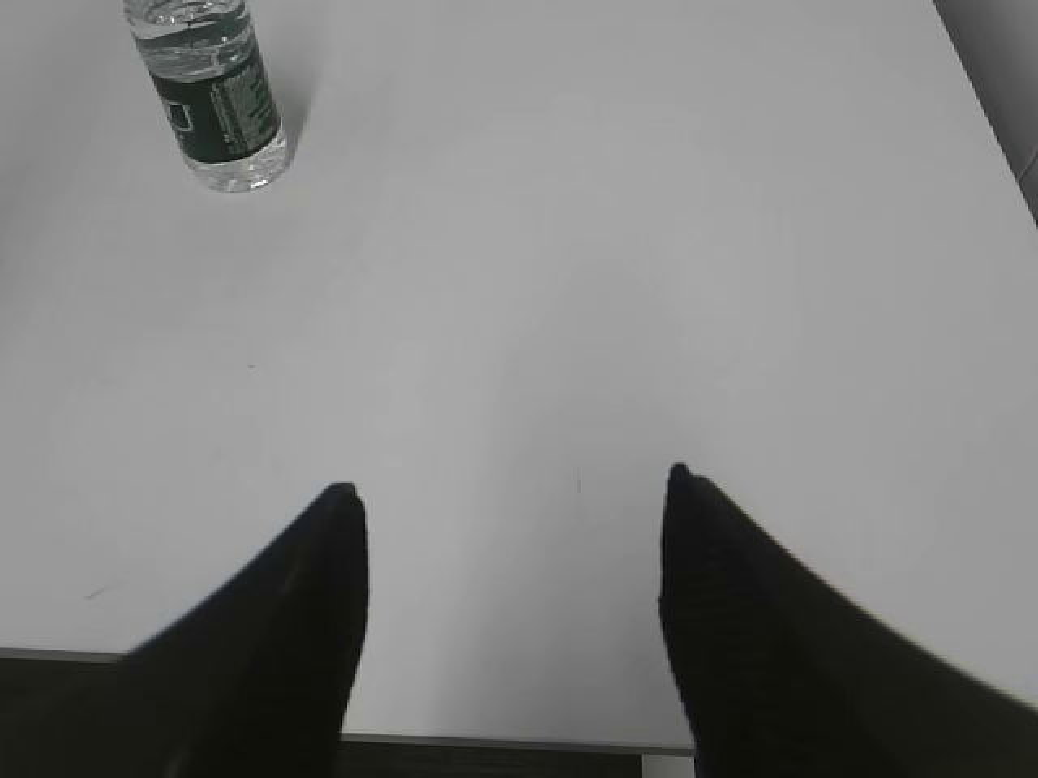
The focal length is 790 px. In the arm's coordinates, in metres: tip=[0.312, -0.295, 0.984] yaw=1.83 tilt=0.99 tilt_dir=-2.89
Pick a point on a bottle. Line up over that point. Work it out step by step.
Bottle: at (197, 44)
Going straight down, the gripper lands at: (499, 731)
Gap right in the image ≈ -0.146 m
Gap up in the image ≈ 0.297 m
Image right, in the arm's axes = (cos(yaw), sin(yaw)) = (cos(1.83), sin(1.83)) = (-0.256, 0.967)
Image up, in the arm's axes = (-sin(yaw), cos(yaw)) = (-0.967, -0.256)
Move = gap right · image right + gap up · image up = -0.146 · (-0.256, 0.967) + 0.297 · (-0.967, -0.256) = (-0.250, -0.217) m
Target = tip + move = (0.312, -0.295) + (-0.250, -0.217) = (0.062, -0.512) m
Distance to move = √((-0.250)² + (-0.217)²) = 0.331 m
Lined up already (within 0.02 m)? 0.331 ≥ 0.02, so no
